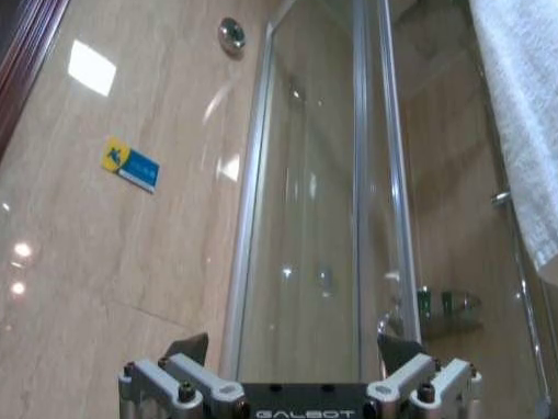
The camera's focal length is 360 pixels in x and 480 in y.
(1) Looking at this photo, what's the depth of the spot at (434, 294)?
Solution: 1.283 metres
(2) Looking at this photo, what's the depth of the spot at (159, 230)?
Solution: 0.795 metres
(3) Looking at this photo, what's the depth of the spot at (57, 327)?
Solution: 0.622 metres
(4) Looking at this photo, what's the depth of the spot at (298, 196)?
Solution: 0.822 metres
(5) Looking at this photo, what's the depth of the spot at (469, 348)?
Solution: 1.201 metres
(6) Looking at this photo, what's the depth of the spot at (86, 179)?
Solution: 0.728 metres
